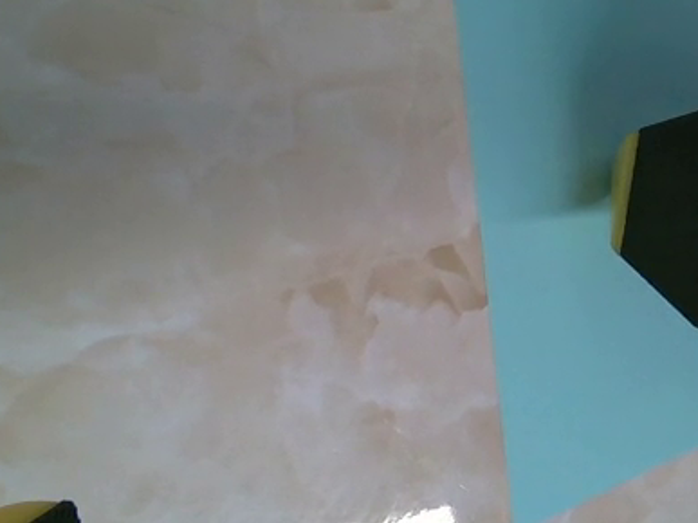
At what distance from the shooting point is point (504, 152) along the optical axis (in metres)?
0.207

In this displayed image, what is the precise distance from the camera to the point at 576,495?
0.732 feet

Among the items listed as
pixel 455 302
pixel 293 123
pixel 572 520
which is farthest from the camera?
pixel 572 520

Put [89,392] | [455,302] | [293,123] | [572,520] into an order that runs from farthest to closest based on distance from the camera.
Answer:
[572,520] > [455,302] > [293,123] > [89,392]

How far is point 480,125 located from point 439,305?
53mm

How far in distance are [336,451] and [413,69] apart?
0.340ft

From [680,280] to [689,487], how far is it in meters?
0.115

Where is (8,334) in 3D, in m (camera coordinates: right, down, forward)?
(-0.068, 0.015, 0.150)

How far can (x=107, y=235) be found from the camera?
6.23 inches

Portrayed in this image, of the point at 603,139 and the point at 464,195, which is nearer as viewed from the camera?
the point at 464,195

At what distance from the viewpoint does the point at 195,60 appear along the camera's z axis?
0.545ft

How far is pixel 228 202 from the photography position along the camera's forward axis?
0.170m

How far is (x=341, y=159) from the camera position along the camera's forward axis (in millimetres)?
183

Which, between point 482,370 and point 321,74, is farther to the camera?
point 482,370

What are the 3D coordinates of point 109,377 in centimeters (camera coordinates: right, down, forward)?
(-5.1, 2.5, 15.9)

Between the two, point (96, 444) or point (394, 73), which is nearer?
point (96, 444)

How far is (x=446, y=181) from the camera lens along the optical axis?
0.198m

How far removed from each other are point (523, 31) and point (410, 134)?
0.053m

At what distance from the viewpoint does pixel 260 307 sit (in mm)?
174

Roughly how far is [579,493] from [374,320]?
0.098 meters

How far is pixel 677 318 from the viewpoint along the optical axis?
24.5cm

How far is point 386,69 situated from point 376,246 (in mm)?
47

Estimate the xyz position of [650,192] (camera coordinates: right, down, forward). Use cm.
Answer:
(8.2, -1.9, 18.6)
